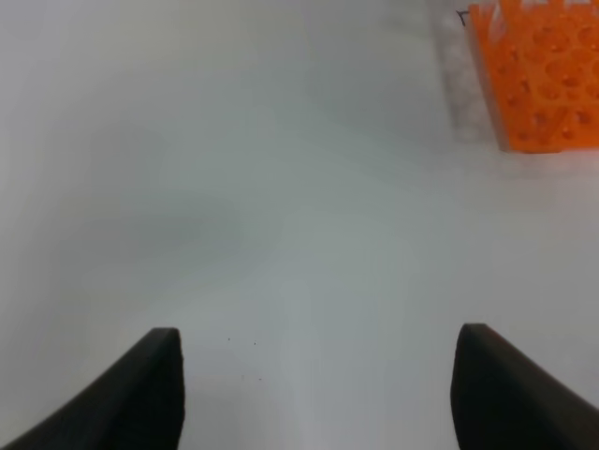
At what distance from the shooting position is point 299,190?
0.343 meters

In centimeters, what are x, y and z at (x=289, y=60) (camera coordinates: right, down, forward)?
(-0.6, -11.2, 39.8)

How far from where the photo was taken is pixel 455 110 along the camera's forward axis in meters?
0.383

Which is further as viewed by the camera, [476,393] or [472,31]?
[472,31]

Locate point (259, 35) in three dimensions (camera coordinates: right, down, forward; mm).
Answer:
(-27, -133, 409)

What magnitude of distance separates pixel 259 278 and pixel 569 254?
0.179m

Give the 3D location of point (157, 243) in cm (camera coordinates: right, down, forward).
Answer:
(-7.9, 1.2, 32.1)

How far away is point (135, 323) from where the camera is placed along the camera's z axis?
296 mm

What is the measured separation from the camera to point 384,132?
1.213 ft

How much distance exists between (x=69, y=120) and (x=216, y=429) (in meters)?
0.214

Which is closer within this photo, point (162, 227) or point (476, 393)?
point (476, 393)

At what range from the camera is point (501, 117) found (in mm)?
381

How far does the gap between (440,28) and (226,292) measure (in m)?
0.257

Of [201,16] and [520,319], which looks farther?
[201,16]

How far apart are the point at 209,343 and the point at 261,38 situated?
225mm

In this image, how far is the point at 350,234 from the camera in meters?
0.330

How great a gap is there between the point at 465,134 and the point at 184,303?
20.9 cm

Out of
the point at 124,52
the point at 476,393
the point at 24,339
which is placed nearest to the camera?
the point at 476,393

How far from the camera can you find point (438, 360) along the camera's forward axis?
295 mm

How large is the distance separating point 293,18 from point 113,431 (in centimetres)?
38.2

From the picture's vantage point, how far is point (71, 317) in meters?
0.297

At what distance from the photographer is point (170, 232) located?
325mm

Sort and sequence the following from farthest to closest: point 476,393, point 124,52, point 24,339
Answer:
point 124,52 > point 24,339 > point 476,393
